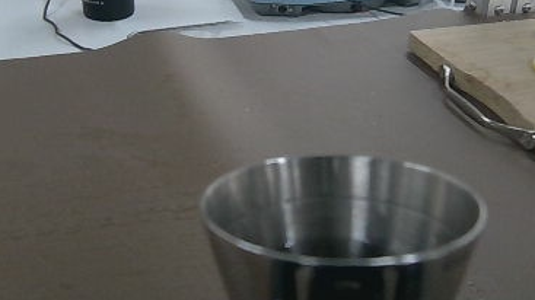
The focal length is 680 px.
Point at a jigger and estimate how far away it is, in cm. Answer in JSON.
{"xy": [354, 227], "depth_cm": 18.8}
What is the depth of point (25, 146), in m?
0.438
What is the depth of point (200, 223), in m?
0.373
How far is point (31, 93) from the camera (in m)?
0.504
